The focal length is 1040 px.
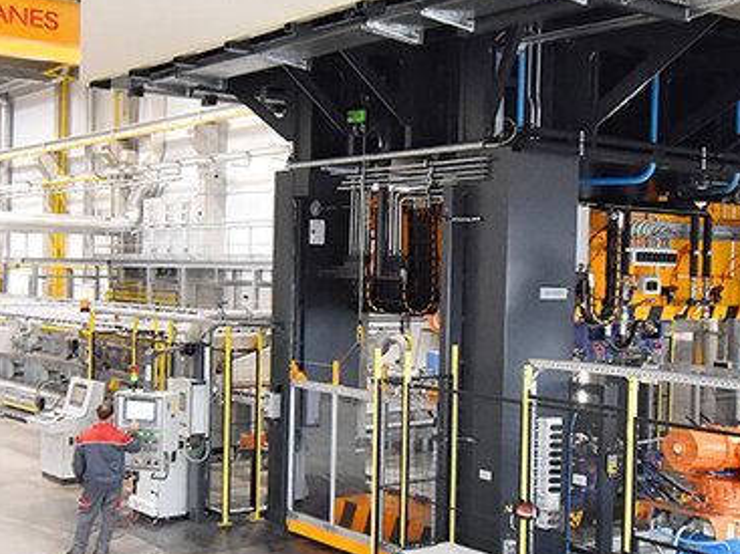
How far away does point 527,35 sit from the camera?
19.2 feet

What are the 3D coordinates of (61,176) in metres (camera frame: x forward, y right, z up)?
(23.83, -6.73, 2.24)

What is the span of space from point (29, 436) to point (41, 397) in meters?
0.48

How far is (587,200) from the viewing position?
7585mm

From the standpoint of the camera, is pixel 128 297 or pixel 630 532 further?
pixel 128 297

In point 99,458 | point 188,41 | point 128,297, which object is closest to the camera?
point 188,41

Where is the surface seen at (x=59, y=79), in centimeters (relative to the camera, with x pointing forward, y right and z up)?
(2471, -704, 454)

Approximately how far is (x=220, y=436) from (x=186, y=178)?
11421mm

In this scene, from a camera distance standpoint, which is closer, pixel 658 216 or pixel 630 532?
pixel 630 532

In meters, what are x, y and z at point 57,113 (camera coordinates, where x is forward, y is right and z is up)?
(25.35, -7.26, 3.85)

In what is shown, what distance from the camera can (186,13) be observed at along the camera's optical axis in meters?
6.50

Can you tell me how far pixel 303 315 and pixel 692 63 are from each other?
3524mm

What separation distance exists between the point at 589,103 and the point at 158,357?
5.79 meters

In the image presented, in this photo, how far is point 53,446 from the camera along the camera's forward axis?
34.0 feet

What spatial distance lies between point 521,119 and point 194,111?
1305cm

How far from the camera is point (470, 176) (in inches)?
252

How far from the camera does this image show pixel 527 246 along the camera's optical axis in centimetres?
622

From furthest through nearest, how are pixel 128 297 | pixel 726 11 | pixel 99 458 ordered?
pixel 128 297, pixel 99 458, pixel 726 11

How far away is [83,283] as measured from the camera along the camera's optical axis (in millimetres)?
23477

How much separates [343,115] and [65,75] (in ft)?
57.1

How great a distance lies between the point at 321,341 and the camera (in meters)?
8.41

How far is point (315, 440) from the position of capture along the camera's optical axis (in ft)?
33.8

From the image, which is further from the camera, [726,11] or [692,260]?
[692,260]
